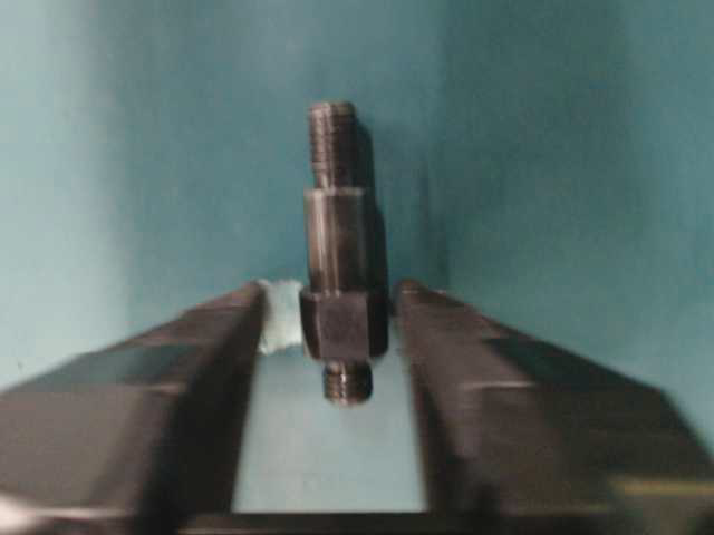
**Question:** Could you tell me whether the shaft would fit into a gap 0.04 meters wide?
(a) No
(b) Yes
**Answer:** (b) Yes

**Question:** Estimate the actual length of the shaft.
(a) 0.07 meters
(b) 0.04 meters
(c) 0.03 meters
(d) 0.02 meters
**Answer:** (a) 0.07 meters

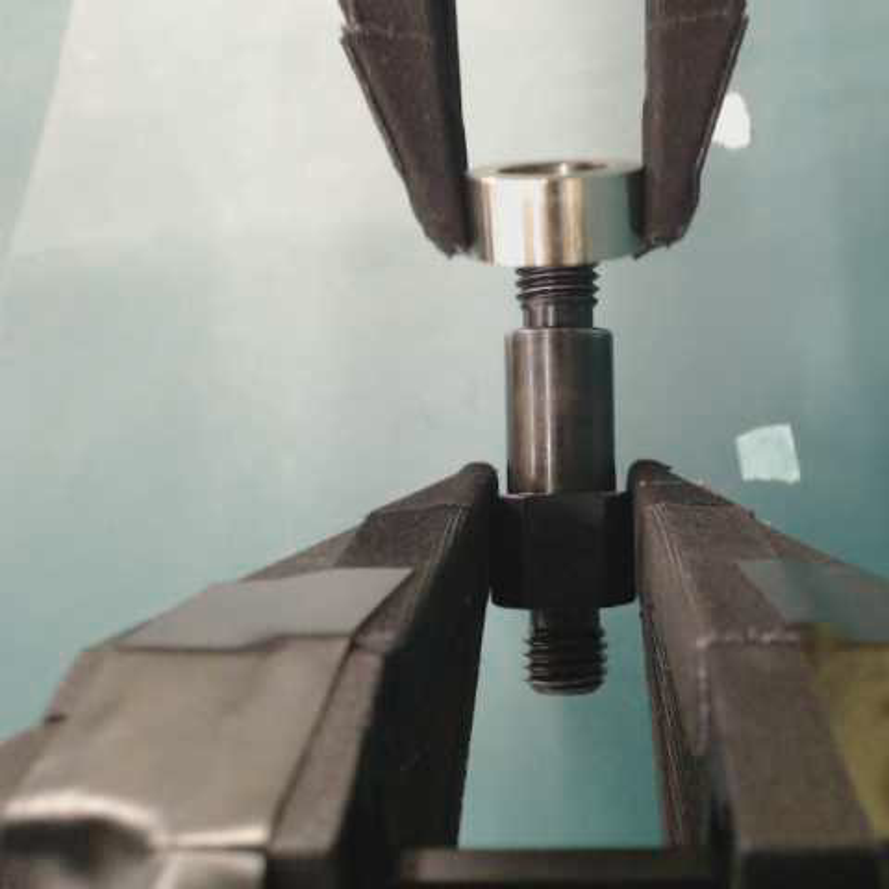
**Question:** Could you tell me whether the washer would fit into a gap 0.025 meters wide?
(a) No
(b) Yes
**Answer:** (b) Yes

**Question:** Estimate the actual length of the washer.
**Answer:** 0.02 meters

